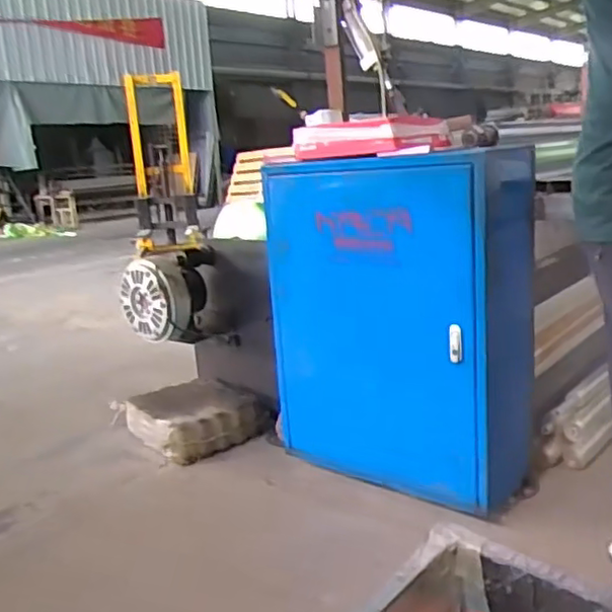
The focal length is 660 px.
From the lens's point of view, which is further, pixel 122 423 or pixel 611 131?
pixel 122 423

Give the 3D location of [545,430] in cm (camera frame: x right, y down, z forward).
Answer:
(66.7, 34.6, 182.4)

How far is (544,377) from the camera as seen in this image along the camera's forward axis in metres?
2.20

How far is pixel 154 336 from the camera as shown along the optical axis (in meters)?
2.22

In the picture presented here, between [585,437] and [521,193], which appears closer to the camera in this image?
[521,193]

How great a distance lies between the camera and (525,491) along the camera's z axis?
5.573ft

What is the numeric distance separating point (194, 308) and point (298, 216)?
691mm

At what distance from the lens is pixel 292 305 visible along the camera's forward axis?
70.90 inches

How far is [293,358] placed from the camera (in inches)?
72.63

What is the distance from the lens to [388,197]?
157.2cm

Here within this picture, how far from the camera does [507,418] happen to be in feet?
5.14

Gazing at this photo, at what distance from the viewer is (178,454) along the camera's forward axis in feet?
6.69

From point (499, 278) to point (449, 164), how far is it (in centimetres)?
29.4

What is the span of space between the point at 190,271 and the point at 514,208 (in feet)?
3.89

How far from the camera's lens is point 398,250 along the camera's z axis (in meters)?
1.60

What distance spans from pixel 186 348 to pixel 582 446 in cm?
136.3

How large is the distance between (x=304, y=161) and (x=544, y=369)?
1128 mm

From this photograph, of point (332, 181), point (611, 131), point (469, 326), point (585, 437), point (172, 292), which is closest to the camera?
point (611, 131)

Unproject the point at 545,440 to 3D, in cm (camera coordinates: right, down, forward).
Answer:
(66.0, 37.0, 180.6)

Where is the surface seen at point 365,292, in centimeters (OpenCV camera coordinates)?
(15.9, -3.7, 176.0)

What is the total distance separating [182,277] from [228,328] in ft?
0.88

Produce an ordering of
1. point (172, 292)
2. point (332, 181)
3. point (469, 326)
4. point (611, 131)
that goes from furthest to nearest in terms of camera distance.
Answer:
point (172, 292)
point (332, 181)
point (469, 326)
point (611, 131)

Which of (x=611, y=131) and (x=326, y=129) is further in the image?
(x=326, y=129)
